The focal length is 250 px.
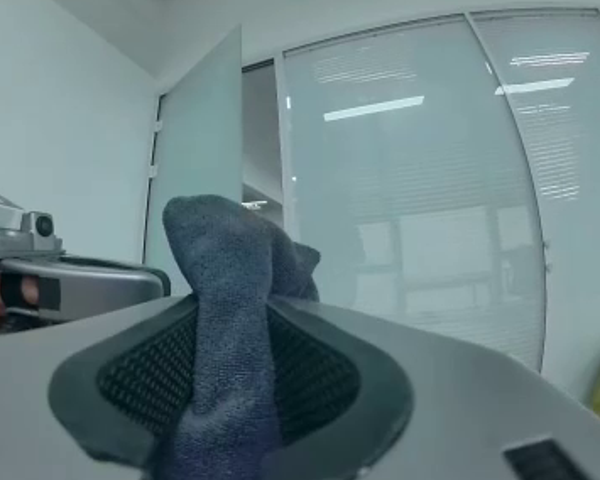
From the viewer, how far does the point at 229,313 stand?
0.338ft

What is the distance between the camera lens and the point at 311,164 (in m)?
1.18

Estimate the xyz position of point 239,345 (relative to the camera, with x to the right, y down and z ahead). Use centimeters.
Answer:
(-2.3, 4.3, 10.3)

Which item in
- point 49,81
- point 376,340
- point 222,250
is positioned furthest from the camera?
point 49,81

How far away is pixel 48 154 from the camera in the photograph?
32.17 inches

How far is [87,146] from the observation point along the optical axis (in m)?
1.02

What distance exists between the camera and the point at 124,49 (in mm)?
1104

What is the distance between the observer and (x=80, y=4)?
0.73 meters

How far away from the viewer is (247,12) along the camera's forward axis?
1.24m

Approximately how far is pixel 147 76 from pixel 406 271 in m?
1.94

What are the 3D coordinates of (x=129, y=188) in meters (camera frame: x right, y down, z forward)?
(-1.049, -0.276, 1.332)

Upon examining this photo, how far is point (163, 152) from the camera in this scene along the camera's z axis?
1458 mm

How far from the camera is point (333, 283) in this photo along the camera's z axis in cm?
115.8

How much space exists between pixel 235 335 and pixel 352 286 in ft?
3.52

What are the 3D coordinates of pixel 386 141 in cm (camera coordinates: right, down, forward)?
(39.7, -41.4, 109.0)

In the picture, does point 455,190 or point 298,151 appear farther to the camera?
point 298,151

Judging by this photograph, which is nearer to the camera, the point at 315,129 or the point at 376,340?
the point at 376,340

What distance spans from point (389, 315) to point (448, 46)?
1240 millimetres

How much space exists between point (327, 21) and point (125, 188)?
1589 millimetres

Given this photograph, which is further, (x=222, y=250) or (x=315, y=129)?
(x=315, y=129)

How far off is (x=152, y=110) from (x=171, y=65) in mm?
399

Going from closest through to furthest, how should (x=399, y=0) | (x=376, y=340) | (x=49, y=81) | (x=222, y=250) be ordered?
(x=376, y=340) < (x=222, y=250) < (x=49, y=81) < (x=399, y=0)

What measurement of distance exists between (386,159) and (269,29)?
41.77 inches
